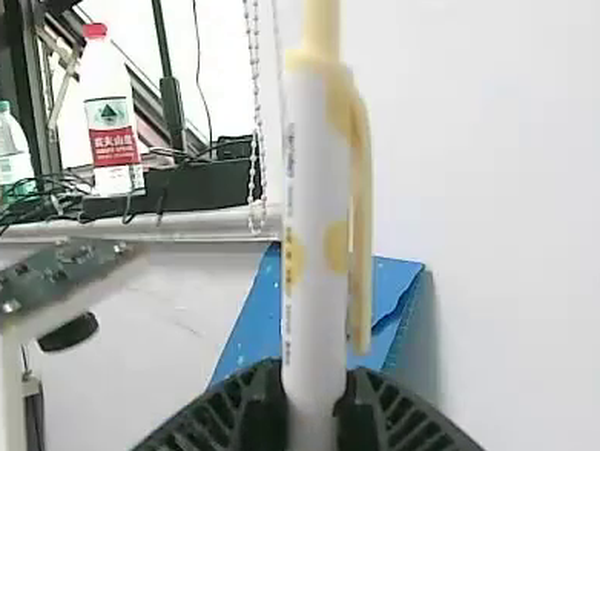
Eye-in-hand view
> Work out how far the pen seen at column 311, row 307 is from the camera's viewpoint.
I'd estimate 4.7 inches.
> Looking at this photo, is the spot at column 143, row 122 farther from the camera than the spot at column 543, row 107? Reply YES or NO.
YES
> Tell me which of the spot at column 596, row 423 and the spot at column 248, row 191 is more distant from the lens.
It's the spot at column 248, row 191.
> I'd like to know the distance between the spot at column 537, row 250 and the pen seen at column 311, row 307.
I get 15.0 inches.
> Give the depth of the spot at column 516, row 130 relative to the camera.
The depth is 18.6 inches.
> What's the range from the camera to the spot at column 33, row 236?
43.3 inches, roughly.
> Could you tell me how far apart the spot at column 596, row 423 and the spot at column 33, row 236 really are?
Close to 35.3 inches.
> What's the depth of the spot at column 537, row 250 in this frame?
About 18.3 inches.
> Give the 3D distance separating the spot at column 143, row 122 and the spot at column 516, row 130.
Straight line: 27.6 inches.
